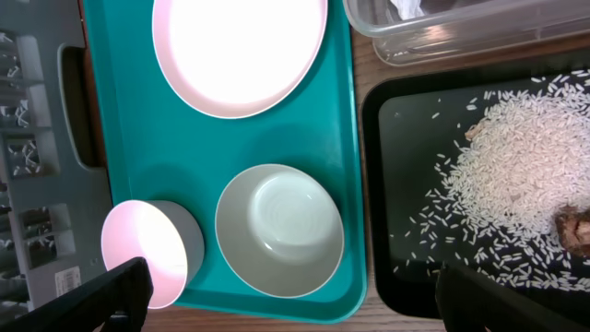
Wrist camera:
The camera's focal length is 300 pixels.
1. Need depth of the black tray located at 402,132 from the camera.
26.0 centimeters
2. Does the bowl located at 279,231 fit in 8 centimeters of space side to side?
no
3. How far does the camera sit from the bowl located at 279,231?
30.7 centimeters
